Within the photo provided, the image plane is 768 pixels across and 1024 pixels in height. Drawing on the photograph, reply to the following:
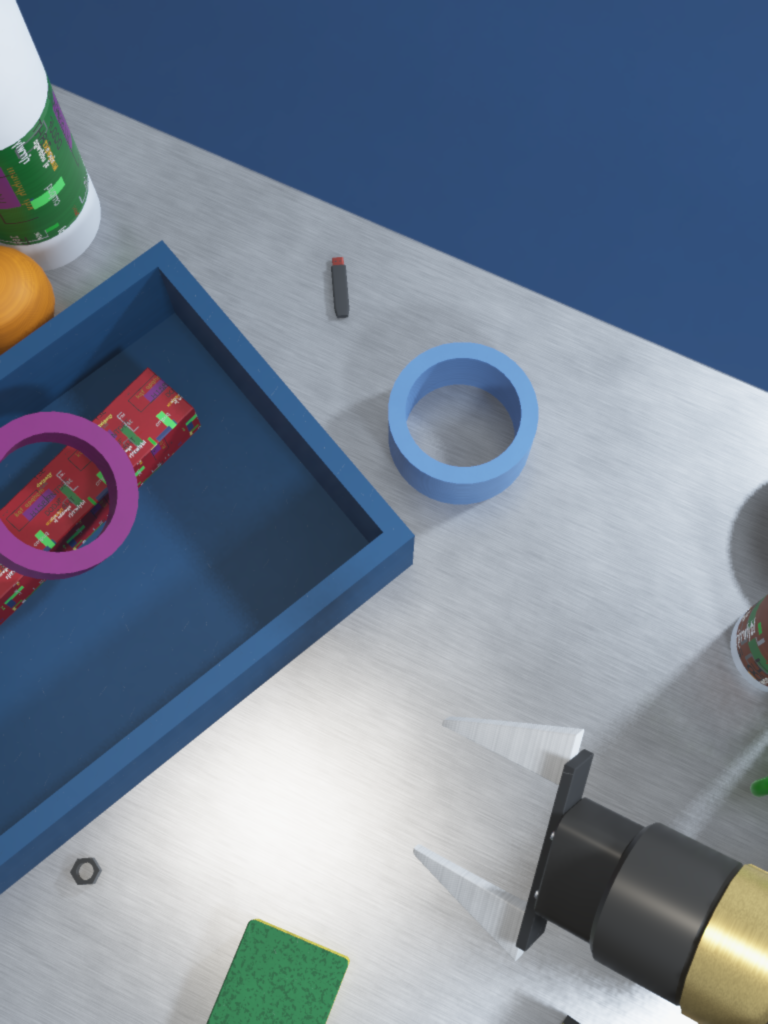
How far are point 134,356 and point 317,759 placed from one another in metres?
0.31

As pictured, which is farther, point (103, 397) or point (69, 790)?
point (103, 397)

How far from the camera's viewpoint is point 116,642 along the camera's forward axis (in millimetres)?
869

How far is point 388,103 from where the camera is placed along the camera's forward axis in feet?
6.75

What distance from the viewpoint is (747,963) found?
0.56 meters

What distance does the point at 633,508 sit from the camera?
0.90 meters

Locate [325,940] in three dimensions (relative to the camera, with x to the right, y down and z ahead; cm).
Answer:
(-3.6, 26.6, 82.1)

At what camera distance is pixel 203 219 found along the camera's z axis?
3.140ft

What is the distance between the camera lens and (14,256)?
2.894ft

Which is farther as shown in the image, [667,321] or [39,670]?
[667,321]

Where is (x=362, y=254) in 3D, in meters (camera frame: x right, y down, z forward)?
(-0.015, -0.185, 0.949)

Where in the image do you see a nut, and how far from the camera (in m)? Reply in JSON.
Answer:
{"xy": [77, 867], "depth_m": 0.826}

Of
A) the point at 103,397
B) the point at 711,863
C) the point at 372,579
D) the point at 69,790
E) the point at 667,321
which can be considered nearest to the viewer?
the point at 711,863

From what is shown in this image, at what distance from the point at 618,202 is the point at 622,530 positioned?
48.53 inches

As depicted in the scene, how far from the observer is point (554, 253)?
198.7 cm

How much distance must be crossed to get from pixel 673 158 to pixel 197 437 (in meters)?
1.35

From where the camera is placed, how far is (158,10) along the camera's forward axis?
6.911 feet

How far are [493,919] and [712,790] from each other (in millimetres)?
237
